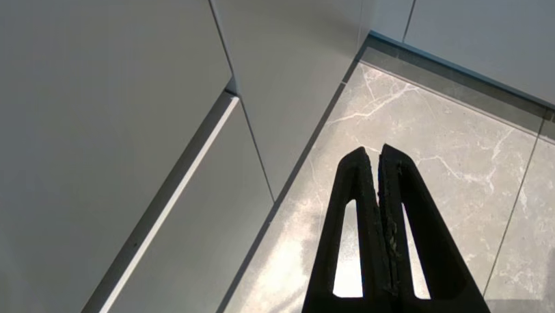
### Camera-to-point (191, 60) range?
32.2 centimetres

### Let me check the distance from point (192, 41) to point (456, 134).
80.7 centimetres

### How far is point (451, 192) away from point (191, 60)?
75.9 centimetres

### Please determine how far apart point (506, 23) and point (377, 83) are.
37.3 centimetres

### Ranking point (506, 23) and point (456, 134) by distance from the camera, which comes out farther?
point (456, 134)

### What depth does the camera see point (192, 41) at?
31.2 centimetres

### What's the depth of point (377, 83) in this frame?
103.8 centimetres

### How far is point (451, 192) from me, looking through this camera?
92.6 centimetres

